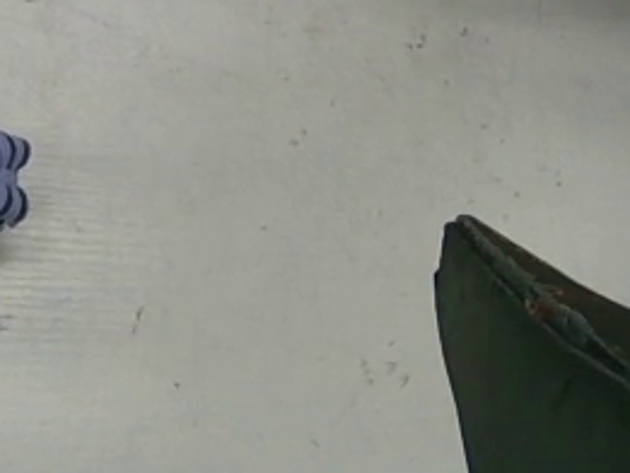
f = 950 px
### camera to the spot at pixel (392, 341) distance pls
0.406 m

### What's the 3D distance the spot at pixel (249, 254) to the spot at pixel (295, 457)?
0.081 m

### Please tell me the depth of the spot at pixel (167, 18) as seen from the camera.
0.390 m

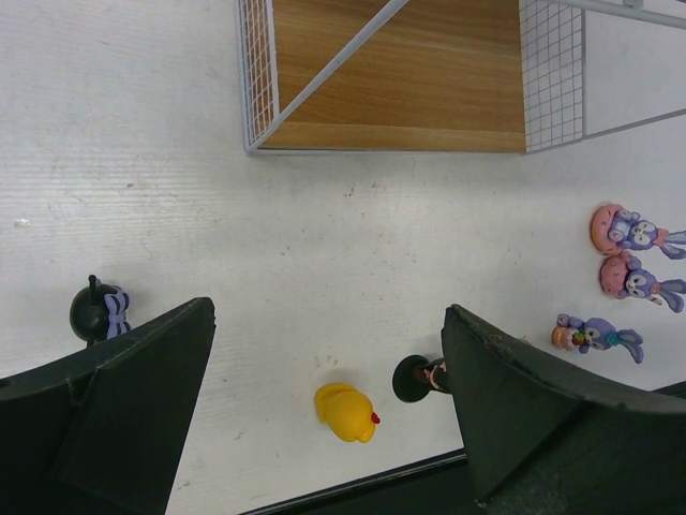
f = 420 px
### camera to the spot at pixel (192, 485) distance pls
0.330 m

### What's the 3D distance the dark blue-purple toy seen at (100, 311) to the shelf seen at (402, 91)?
0.300 m

### Please tell me the depth of the black doll seen at (413, 378) as seen from the camera.
0.408 m

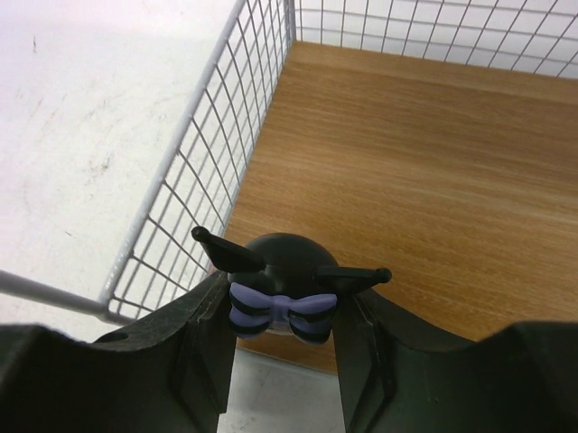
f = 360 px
### camera to the spot at pixel (425, 207) distance pls
0.177 m

### What's the 3D distance the purple bow seen at (280, 308) to the bottom board seen at (433, 162)?
0.126 m

### Please tell me the depth of the purple bow seen at (280, 308) as seen from the camera.
0.107 m

